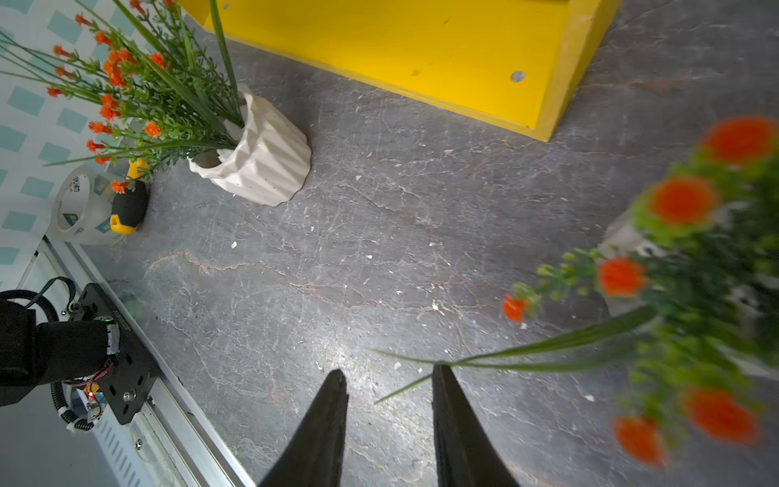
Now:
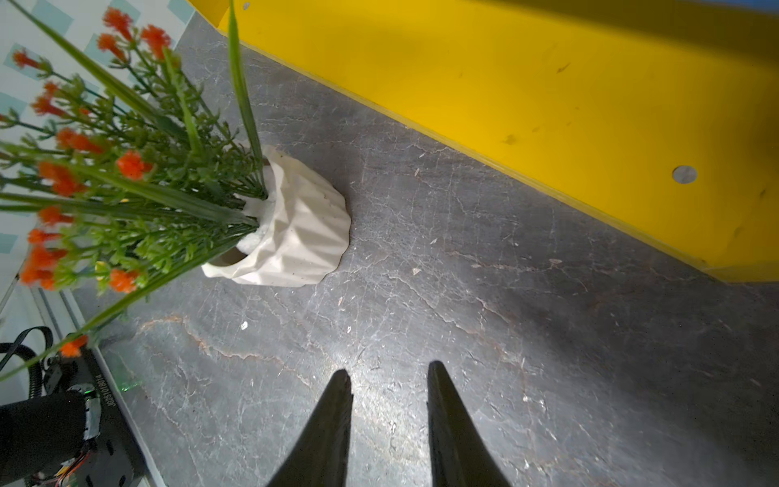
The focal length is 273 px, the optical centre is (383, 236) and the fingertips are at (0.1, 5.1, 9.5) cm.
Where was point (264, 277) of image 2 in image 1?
[244, 180]
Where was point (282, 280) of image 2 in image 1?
[258, 187]
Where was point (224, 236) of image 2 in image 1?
[210, 140]
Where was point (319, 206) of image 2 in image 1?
[282, 130]
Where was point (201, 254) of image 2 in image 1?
[196, 139]
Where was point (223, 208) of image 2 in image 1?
[210, 112]
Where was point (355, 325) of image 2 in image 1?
[316, 224]
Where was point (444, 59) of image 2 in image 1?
[371, 25]
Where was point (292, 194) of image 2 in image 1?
[260, 115]
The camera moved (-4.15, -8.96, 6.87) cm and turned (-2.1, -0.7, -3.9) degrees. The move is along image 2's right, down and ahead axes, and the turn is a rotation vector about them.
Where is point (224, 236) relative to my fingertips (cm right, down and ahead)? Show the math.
Match in image 1: (210, 140)
Lens distortion: small
Corrected for the turn = (210, 140) rotated by (2.1, 0.7, 3.9) degrees = (219, 118)
Parallax in y = 118 − 236 = -118 px
Pixels from centre = 118 − 236 = -118 px
Depth = (focal length × move down − pixels from centre × move ahead) / parallax = (273 × (-8.96) − (-118) × 6.87) / (-118) = (-2446.08 − (-810.66)) / (-118) = -1635.42 / (-118) = 13.9 cm
Right of the camera = (x − centre x) × depth / focal length = (224 − 383) × 13.9 / 273 = -8.1 cm
Down from the camera = (y − centre y) × depth / focal length = (236 − 236) × 13.9 / 273 = 0.0 cm
From the fingertips = (right, down, depth) − fingertips = (-8.1, 0.0, 13.9) − (0.1, 5.1, 9.5) = (-8.2, -5.1, 4.4) cm
Between the fingers? no
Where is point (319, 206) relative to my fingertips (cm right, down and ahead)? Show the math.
Match in image 1: (282, 130)
Lens distortion: small, but non-square pixels can throw off triangulation
Depth ≈ 18.5 cm
Right of the camera ≈ -4.3 cm
Down from the camera ≈ -1.8 cm
From the fingertips = (right, down, depth) − fingertips = (-4.3, -1.8, 18.5) − (0.1, 5.1, 9.5) = (-4.4, -6.9, 9.0) cm
Between the fingers? no
